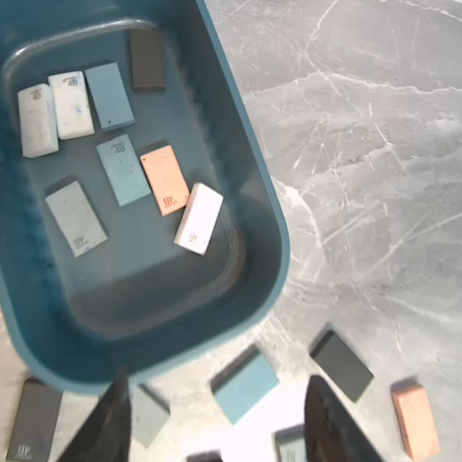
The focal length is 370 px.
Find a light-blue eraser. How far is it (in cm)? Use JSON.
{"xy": [103, 76], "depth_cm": 27.7}
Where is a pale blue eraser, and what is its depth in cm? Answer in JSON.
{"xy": [117, 154], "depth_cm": 27.0}
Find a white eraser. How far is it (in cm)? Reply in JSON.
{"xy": [205, 200], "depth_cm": 27.2}
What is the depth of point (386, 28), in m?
0.346
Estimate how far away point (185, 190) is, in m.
0.276
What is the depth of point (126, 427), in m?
0.089
